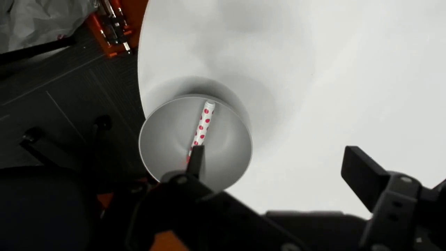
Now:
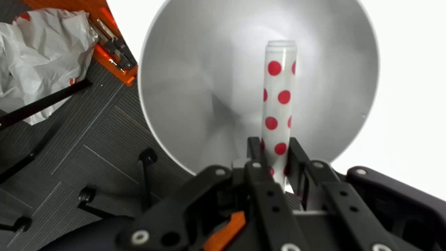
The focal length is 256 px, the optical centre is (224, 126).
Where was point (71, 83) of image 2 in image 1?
[58, 38]
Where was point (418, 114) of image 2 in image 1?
[277, 175]
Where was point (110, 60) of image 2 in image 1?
[101, 30]
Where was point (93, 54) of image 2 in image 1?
[86, 19]
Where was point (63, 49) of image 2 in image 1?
[65, 11]
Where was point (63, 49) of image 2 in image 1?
[64, 11]
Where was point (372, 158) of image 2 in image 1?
[249, 190]
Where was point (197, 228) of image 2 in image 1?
on the gripper
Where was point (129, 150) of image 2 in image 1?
[88, 110]
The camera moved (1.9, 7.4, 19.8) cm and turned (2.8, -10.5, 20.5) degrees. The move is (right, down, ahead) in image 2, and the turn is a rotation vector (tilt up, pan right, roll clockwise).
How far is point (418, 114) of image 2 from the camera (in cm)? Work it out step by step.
Same point in image 1: (277, 175)
Lens distortion: small
With the camera's turn undone = (277, 175) rotated by (-2.8, 10.5, -20.5) degrees = (346, 159)
Disparity in x = 346 - 418 = -72 px
Pixels from centre = 346 - 224 = 122 px
Depth = (focal length · move right - pixels from centre · move ahead) / disparity = (256 · 1.9 - 122 · 19.8) / (-72) = (486.4 - 2415.6) / (-72) = -1929.2 / (-72) = 26.8 cm
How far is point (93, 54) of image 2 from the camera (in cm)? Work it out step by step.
Same point in image 1: (86, 19)
Lens distortion: small
With the camera's turn undone = (86, 19) rotated by (-2.8, 10.5, -20.5) degrees = (119, 83)
Disparity in y = 83 - 54 = 29 px
Pixels from centre = 83 - 126 = -43 px
Depth = (focal length · move down - pixels from centre · move ahead) / disparity = (256 · 7.4 - (-43) · 19.8) / 29 = (1894.4 - (-851.4)) / 29 = 2745.8 / 29 = 94.7 cm
